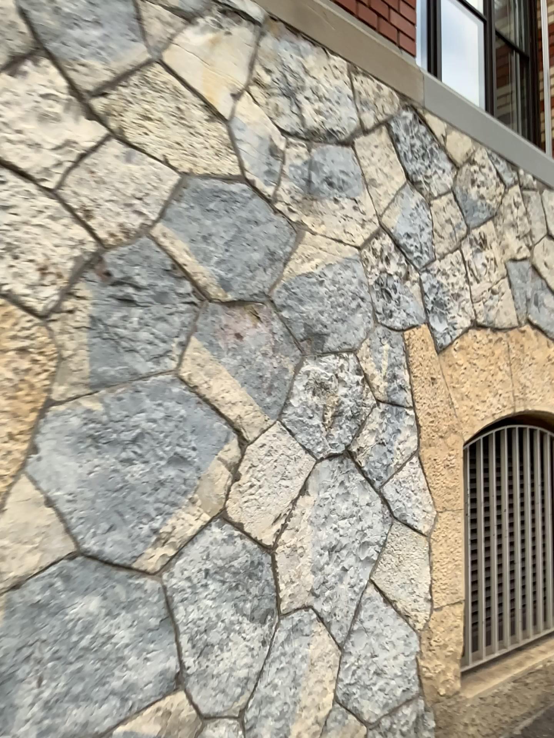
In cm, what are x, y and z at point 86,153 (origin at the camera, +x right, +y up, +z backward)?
(-45, 50, -147)

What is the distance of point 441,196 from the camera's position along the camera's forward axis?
2551 millimetres

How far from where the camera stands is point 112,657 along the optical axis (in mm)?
1439

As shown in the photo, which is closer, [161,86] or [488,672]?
[161,86]

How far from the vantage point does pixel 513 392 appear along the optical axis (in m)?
2.79

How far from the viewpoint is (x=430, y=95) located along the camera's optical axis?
102 inches

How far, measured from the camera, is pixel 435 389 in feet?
8.00

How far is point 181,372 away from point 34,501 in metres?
0.49

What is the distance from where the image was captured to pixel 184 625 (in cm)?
158

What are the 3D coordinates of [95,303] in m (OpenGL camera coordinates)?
(-0.43, 0.14, -1.47)

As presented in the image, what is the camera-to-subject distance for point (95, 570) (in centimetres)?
142

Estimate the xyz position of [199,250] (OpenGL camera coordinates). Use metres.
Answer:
(-0.21, 0.30, -1.69)

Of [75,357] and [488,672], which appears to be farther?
[488,672]

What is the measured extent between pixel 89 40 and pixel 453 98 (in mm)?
1780

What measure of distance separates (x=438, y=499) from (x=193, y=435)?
120cm

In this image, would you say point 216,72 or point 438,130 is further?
point 438,130

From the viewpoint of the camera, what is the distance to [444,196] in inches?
101

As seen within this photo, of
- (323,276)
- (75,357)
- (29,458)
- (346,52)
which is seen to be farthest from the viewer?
(346,52)

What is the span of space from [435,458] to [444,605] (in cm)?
57

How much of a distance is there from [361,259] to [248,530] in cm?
101

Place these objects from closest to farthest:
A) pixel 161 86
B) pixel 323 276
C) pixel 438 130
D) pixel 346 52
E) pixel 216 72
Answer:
pixel 161 86, pixel 216 72, pixel 323 276, pixel 346 52, pixel 438 130

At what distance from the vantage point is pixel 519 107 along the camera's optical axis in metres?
4.04

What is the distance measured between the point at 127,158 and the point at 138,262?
0.26m
